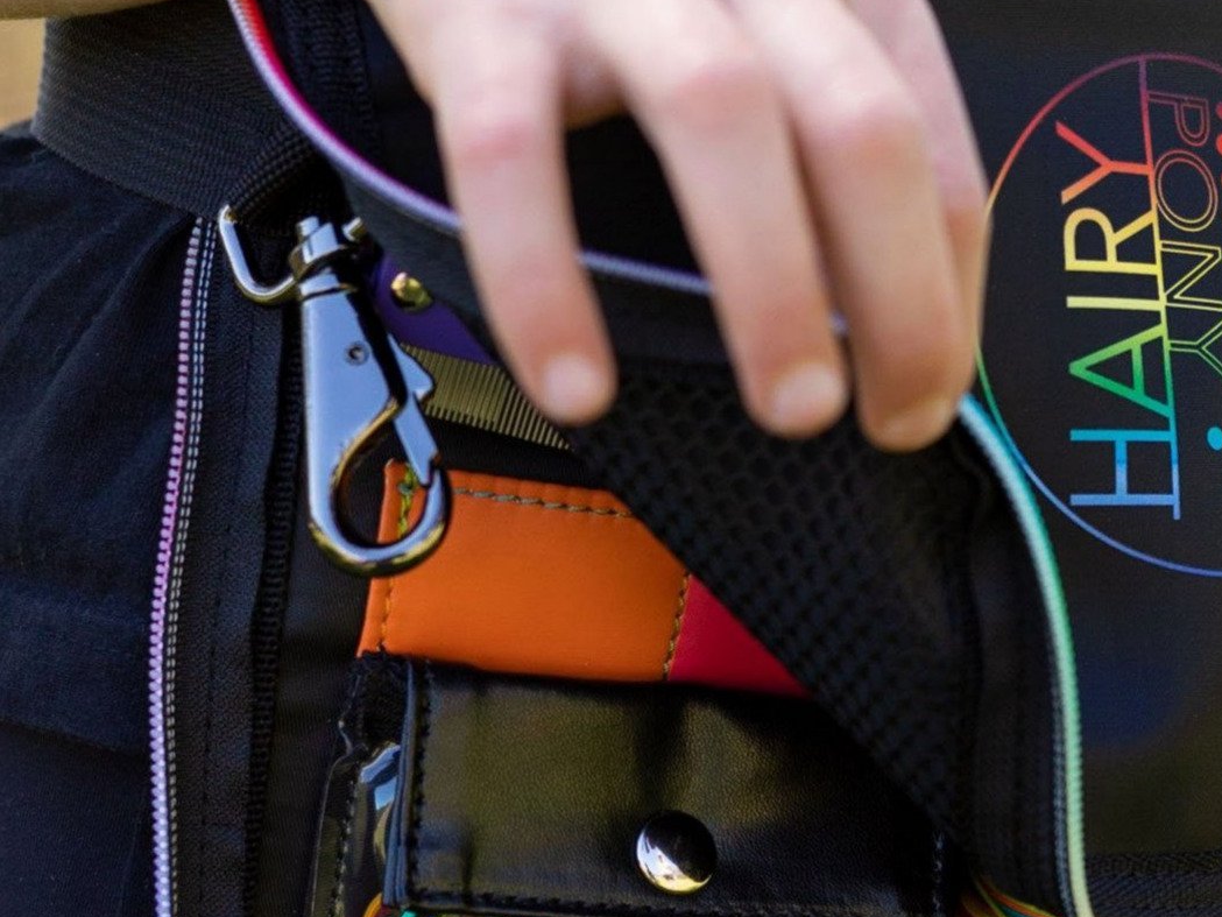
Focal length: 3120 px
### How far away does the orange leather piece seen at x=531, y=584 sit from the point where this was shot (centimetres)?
Around 52.7 centimetres.

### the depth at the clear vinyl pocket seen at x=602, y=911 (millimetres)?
524 millimetres from the camera.

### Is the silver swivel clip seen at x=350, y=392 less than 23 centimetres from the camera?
no

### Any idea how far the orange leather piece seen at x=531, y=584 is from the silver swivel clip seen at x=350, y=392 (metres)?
Around 0.047 metres.

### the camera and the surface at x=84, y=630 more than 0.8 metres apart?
no

